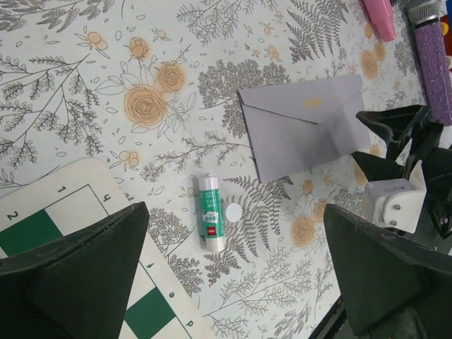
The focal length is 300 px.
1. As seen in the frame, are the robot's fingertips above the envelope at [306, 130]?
No.
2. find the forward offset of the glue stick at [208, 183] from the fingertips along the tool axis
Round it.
The glue stick at [208, 183] is 10 cm ahead.
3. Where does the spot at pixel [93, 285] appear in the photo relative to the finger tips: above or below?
In the photo, the spot at pixel [93, 285] is below the finger tips.
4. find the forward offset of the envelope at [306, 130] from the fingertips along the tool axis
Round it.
The envelope at [306, 130] is 21 cm ahead.
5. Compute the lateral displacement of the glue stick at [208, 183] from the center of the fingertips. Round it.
Approximately 3 cm left.
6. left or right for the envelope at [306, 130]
It's right for the envelope at [306, 130].
